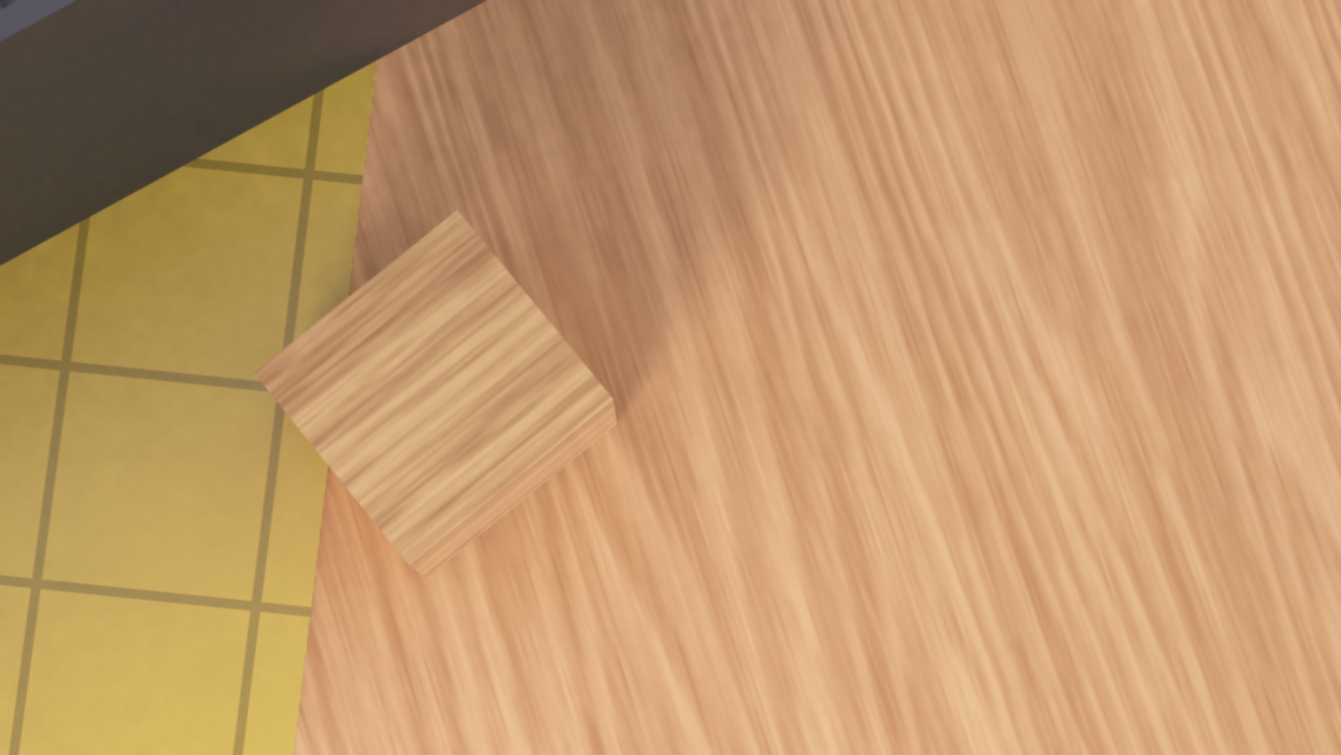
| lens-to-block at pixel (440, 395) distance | 53.1 cm |
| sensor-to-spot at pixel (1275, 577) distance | 56.6 cm |
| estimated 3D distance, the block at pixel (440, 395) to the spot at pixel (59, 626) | 9.7 cm |
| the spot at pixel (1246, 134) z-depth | 57.8 cm |
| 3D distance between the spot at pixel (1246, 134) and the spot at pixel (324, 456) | 20.0 cm |
